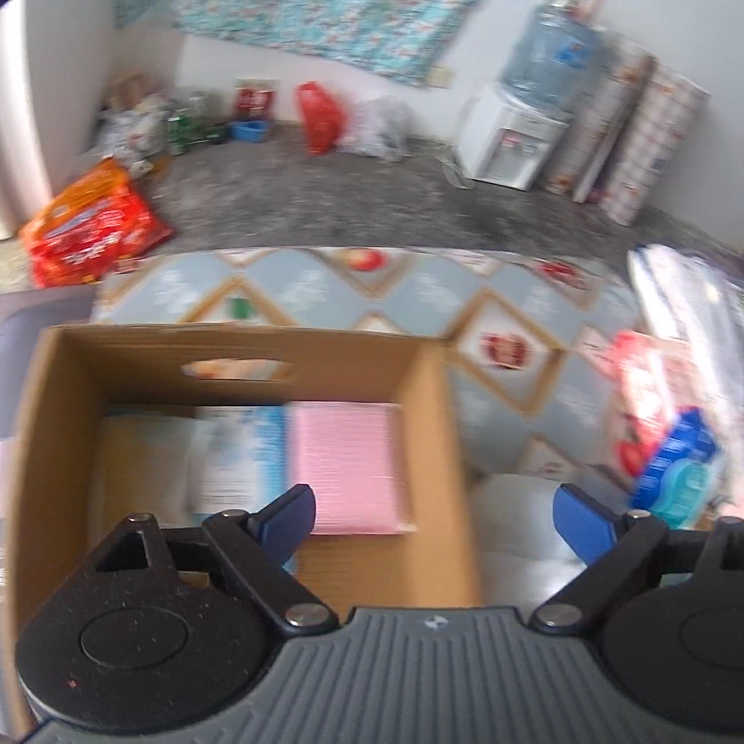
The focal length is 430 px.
<question>If the camera swivels sideways, in which direction, right or left, is the cardboard box at pixel (85, 368) lost before it is ever centred?</question>
<answer>right</answer>
<question>Hit the cardboard box at pixel (85, 368) from its right side, as seen in the image: would it move toward the picture's middle?</question>
<answer>no</answer>
